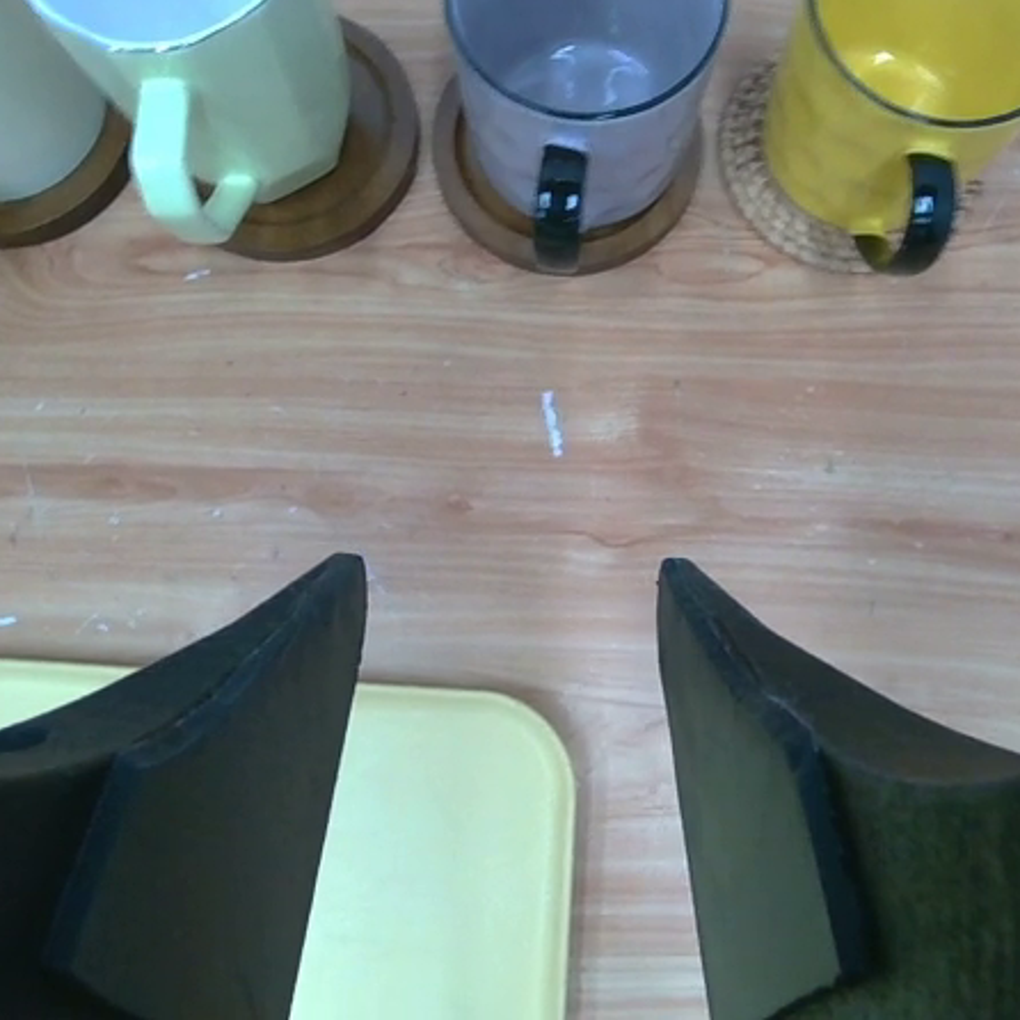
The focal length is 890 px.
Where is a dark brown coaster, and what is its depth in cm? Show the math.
Pixel: (337, 209)
Endpoints: (293, 259), (397, 60)
Size in pixels = √((397 - 293)² + (259 - 60)²) = 225 px
Physical size ≈ 9.4 cm
Distance from the camera = focal length × physical size / size in pixels = 890 × 9.4 / 225 = 37.2 cm
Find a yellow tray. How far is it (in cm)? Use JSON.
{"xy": [440, 918], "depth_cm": 30.8}
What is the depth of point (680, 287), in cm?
35.5
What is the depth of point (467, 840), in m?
0.312
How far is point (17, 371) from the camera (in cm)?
35.1
